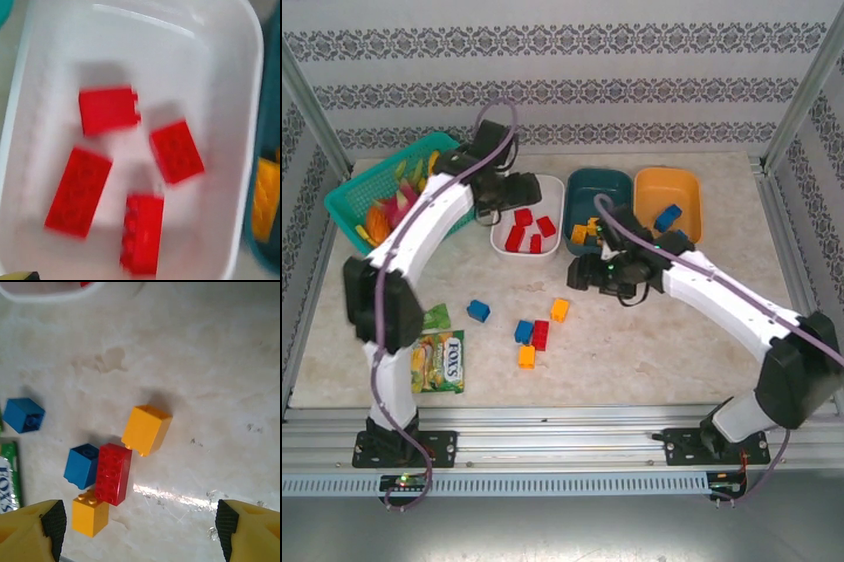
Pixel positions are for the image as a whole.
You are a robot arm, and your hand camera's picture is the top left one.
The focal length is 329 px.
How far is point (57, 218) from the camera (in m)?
0.237
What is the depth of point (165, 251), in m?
0.282
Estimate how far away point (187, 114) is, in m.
0.289
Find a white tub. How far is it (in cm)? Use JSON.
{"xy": [152, 34], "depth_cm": 28.0}
